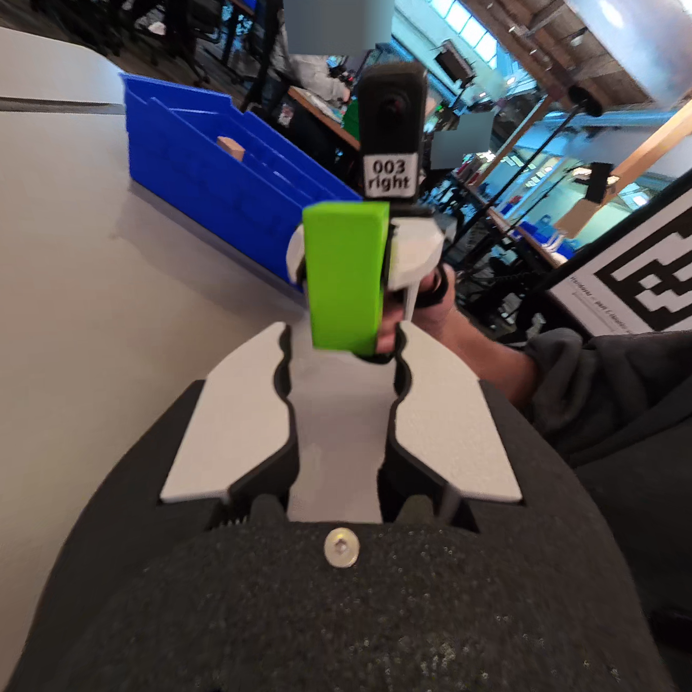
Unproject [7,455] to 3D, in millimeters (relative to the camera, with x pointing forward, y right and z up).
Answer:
(156, -182, -59)

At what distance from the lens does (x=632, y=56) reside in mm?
2850

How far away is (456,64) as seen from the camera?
2.001 metres

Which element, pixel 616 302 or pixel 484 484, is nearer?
pixel 484 484

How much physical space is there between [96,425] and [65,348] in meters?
0.064

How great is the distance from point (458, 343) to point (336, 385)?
0.505 feet

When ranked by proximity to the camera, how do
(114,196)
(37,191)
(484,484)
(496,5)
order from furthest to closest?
(496,5) → (114,196) → (37,191) → (484,484)

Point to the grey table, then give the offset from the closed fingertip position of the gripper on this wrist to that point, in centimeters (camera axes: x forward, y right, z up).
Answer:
(75, 299), offset (8.4, -21.1, 2.7)

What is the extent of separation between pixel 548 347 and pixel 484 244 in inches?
140.55

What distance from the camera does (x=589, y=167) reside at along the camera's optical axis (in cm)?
193.5

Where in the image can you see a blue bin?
(209, 180)

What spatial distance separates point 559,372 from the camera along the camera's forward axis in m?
0.337

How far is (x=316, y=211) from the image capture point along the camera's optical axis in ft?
0.347

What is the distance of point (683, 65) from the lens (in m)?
2.776

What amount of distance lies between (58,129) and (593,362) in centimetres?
68.4

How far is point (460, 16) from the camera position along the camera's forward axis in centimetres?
492.2

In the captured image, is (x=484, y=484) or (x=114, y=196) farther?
(x=114, y=196)

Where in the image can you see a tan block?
(230, 147)

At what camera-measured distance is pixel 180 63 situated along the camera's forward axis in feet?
9.850

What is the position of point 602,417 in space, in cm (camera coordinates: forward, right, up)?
(32.7, 28.9, -8.1)
